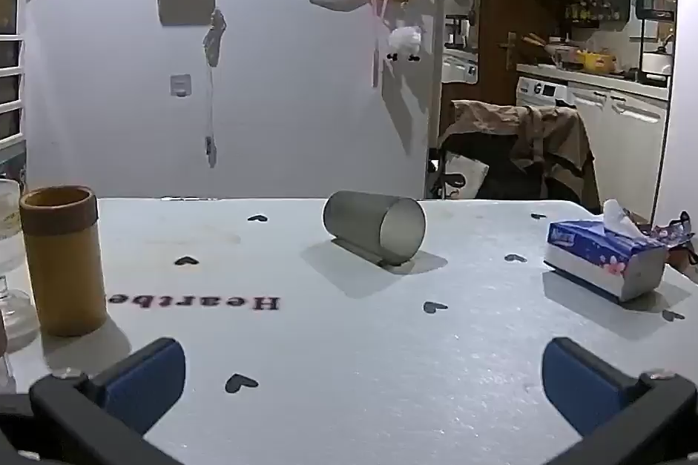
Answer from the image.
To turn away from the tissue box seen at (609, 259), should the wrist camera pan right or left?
Left.
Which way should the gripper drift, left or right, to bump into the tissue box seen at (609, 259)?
Right.
